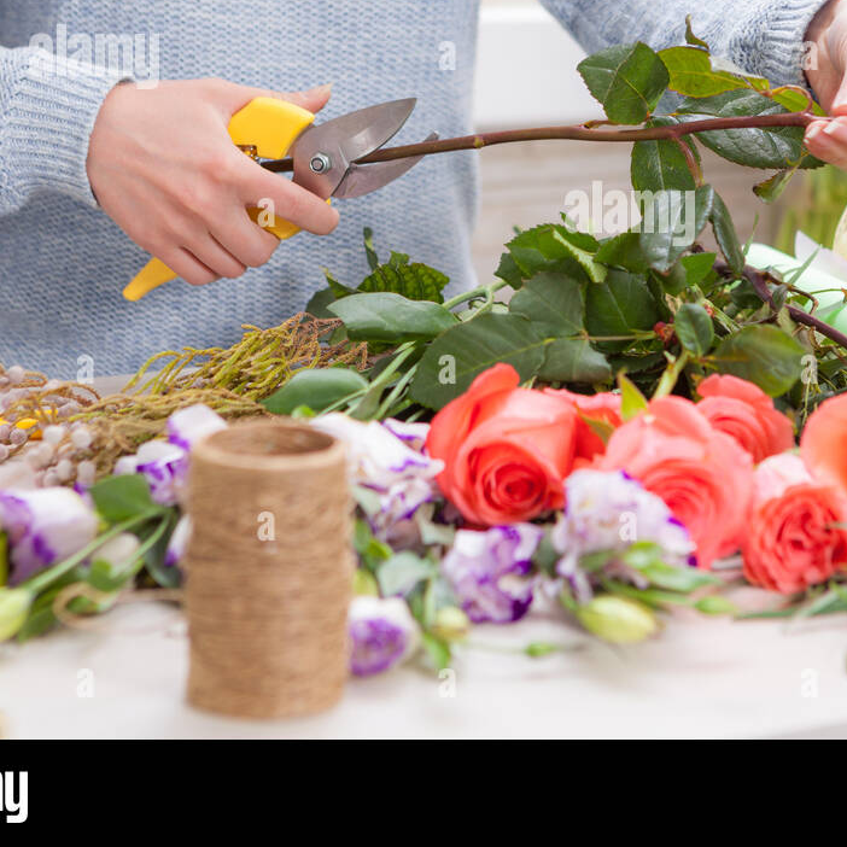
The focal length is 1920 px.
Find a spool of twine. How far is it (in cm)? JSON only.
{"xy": [269, 571], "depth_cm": 77.4}
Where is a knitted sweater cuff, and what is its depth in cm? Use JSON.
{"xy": [54, 121], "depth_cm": 108.8}
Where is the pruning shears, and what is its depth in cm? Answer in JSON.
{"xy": [305, 159], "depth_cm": 109.3}
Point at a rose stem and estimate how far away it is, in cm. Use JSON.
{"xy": [697, 128], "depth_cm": 98.8}
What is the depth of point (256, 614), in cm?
78.3
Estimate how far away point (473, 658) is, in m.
0.839
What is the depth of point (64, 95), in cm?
108.8
